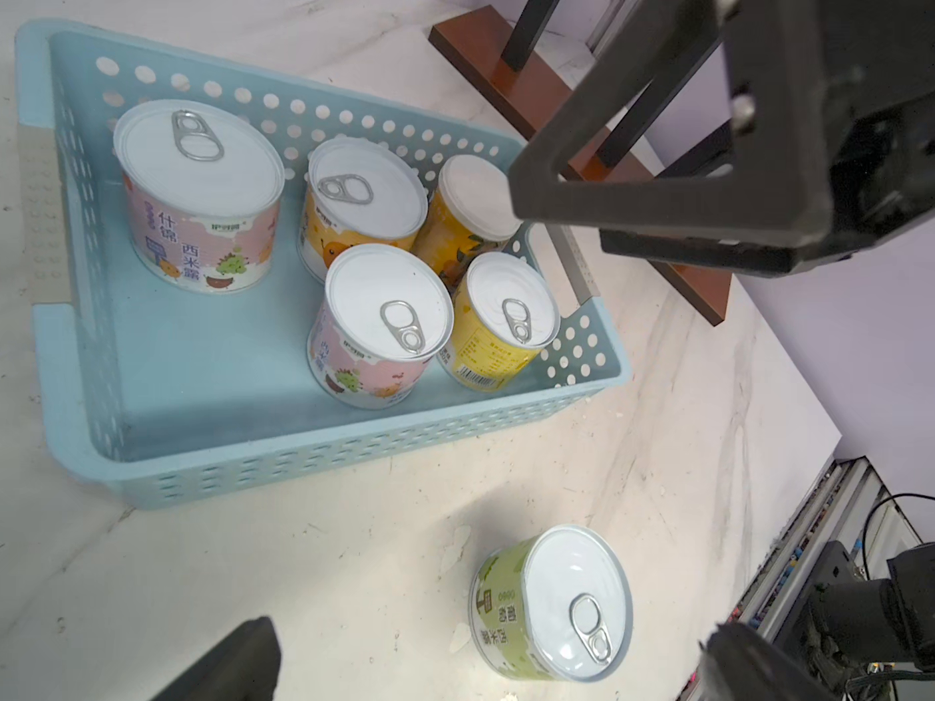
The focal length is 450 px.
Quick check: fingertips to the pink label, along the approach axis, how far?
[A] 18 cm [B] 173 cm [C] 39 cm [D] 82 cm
[A] 18 cm
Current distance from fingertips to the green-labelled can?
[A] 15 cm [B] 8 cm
[A] 15 cm
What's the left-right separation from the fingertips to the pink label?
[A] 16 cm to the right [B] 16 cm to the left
[B] 16 cm to the left
